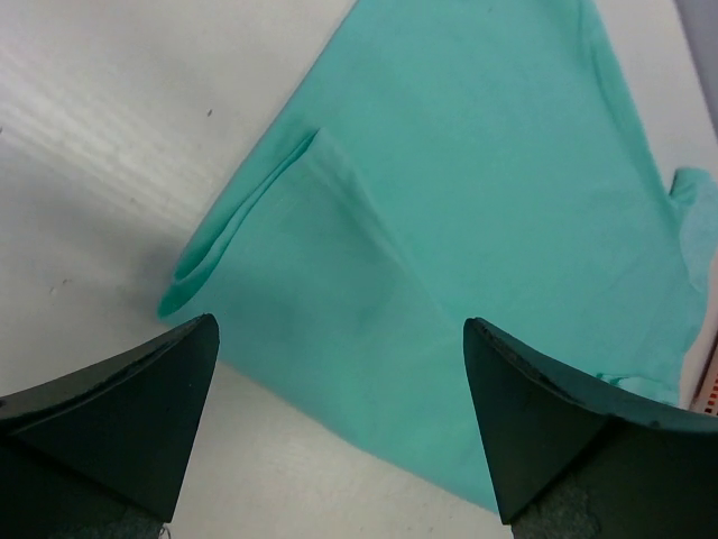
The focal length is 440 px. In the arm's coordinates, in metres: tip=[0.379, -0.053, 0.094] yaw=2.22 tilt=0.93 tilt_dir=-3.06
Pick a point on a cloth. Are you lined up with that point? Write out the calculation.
Cloth: pixel (454, 168)
Spot straight below the gripper: (252, 290)
Gap right in the picture ≈ 0.134 m
Gap up in the picture ≈ 0.065 m
Picture right, in the arm's axes = (cos(yaw), sin(yaw)) = (cos(2.22), sin(2.22)) = (-0.605, 0.797)
Picture up, in the arm's axes = (-sin(yaw), cos(yaw)) = (-0.797, -0.605)
Move = gap right × picture right + gap up × picture up = 0.134 × (-0.605, 0.797) + 0.065 × (-0.797, -0.605) = (-0.133, 0.067) m
Goal = tip + move = (0.379, -0.053) + (-0.133, 0.067) = (0.246, 0.014) m
Distance to move = √((-0.133)² + 0.067²) = 0.149 m
Lined up (within 0.02 m)? 0.149 ≥ 0.02, so no
